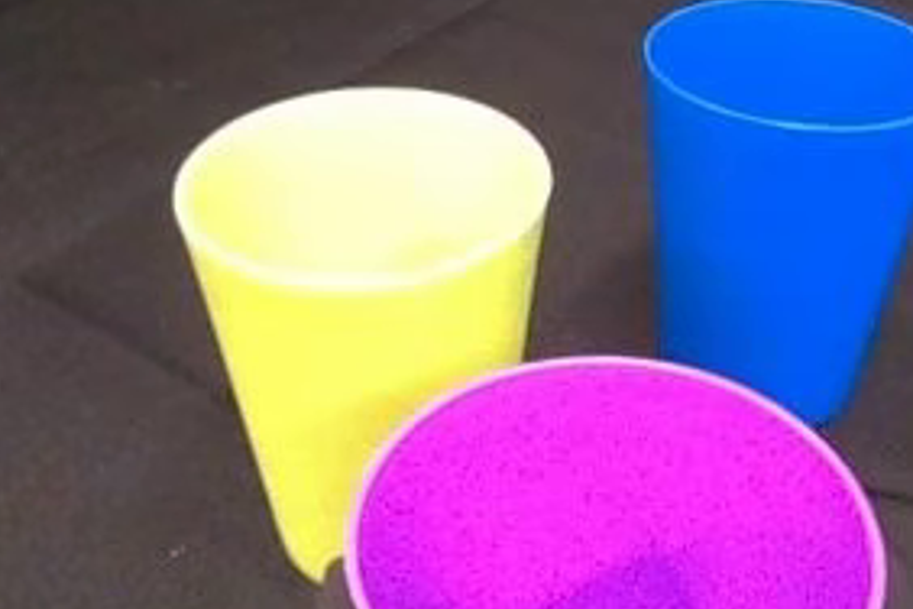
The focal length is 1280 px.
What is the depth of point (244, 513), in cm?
26.2
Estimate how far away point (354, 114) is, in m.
0.242
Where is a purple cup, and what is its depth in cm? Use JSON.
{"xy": [616, 568], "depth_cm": 18.7}
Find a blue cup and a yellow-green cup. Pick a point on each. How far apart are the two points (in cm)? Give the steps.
Blue cup: at (823, 163), depth ≈ 23.7 cm
Yellow-green cup: at (364, 228), depth ≈ 25.1 cm
Offset across the image ≈ 8.8 cm
Depth offset = 25.1 - 23.7 = 1.4 cm
Total distance = sqrt(offset across the image^2 + depth offset^2) = sqrt(8.8^2 + 1.4^2) = 8.9 cm
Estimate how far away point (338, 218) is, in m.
0.249
